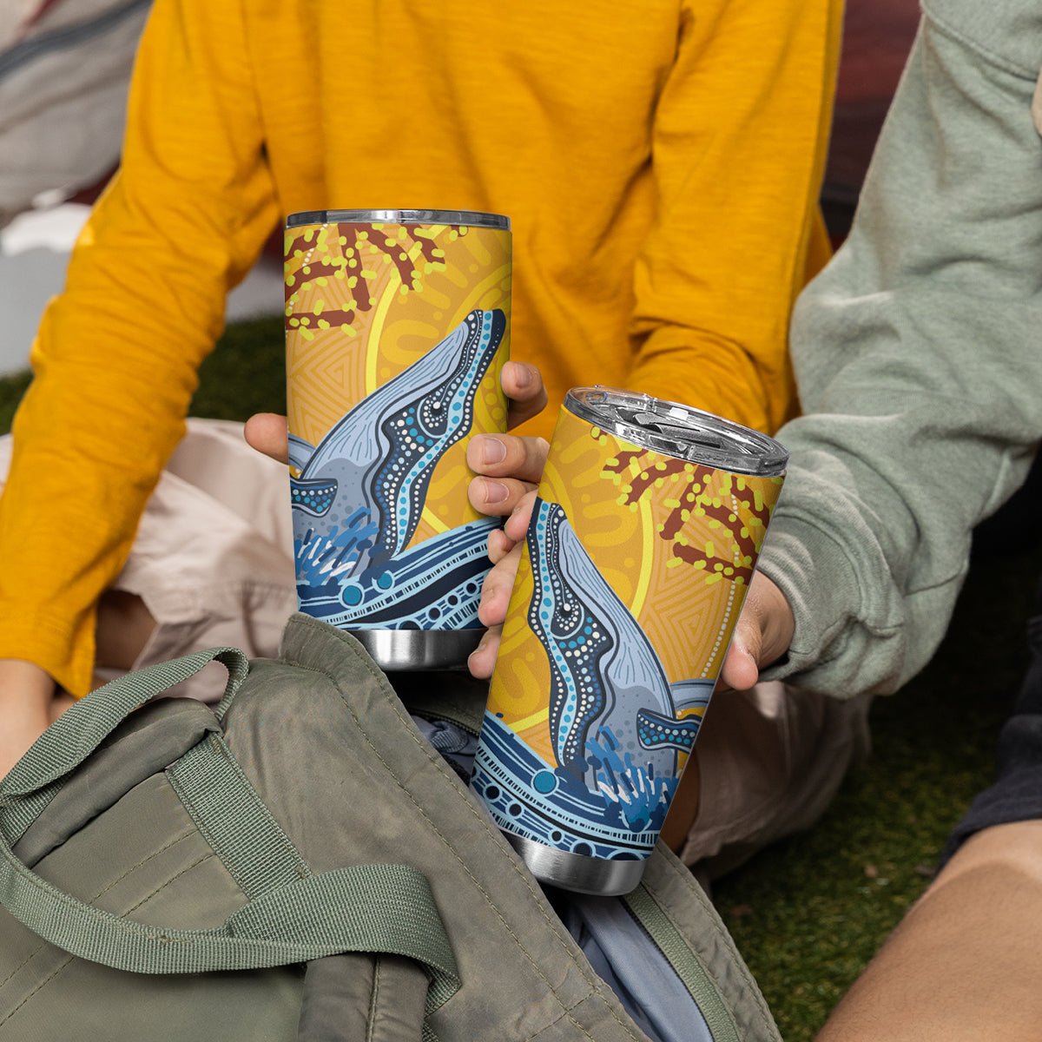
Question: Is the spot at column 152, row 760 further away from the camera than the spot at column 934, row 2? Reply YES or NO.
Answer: NO.

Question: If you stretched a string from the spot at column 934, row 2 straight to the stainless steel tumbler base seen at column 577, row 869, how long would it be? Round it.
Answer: 0.48 meters.

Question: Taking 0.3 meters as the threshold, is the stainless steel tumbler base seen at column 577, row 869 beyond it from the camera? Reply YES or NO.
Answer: YES.

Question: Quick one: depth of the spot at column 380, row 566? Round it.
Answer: 0.66 meters.

